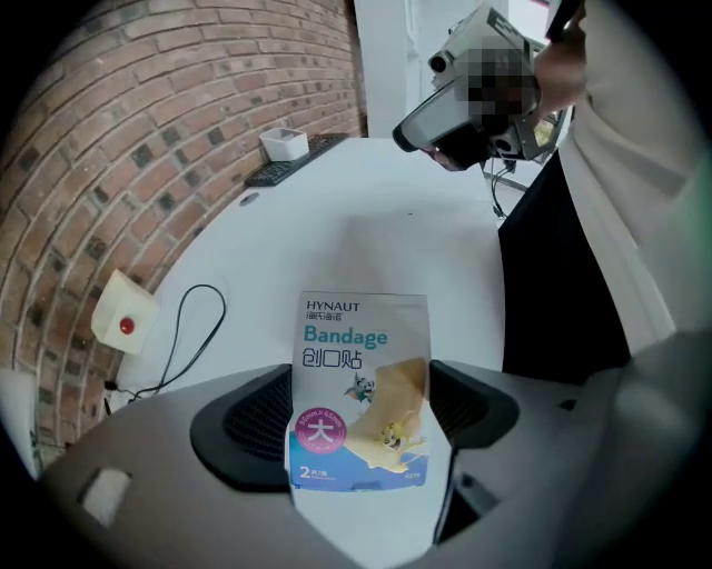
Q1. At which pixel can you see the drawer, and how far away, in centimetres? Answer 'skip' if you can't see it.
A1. skip

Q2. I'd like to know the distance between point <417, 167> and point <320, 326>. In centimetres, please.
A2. 44.2 cm

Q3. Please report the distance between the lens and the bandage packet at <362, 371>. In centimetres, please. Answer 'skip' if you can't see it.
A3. 9.4 cm

